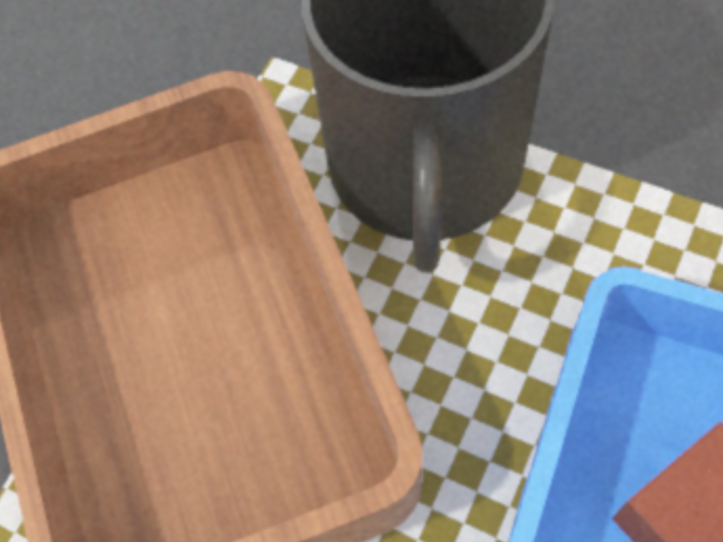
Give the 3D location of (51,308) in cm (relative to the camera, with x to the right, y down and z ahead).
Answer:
(-13.2, 1.6, 38.8)

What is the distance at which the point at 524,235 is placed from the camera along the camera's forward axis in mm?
394

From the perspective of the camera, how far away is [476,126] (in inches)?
12.84

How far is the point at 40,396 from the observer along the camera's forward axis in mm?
359

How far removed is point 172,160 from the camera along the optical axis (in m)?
0.415

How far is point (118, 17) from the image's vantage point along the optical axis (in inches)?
18.21

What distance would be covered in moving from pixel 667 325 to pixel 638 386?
0.084ft

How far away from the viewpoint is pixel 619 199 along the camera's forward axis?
1.308ft

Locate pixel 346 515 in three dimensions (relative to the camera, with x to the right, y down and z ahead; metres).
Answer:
(-0.005, 0.081, 0.304)

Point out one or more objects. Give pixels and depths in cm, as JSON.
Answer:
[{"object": "mug", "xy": [428, 34], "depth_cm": 40.4}, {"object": "tray", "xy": [179, 356], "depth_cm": 37.5}, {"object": "block", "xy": [698, 503], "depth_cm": 30.7}]

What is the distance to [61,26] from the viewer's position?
1.517 ft

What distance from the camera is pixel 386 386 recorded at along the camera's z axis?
32.3cm
